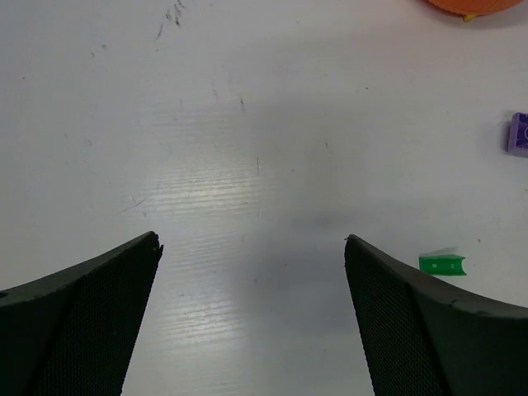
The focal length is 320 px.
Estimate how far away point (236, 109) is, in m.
0.29
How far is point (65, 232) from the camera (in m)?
0.29
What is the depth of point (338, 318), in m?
0.29
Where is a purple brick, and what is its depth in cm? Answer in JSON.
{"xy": [519, 134], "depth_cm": 27.4}
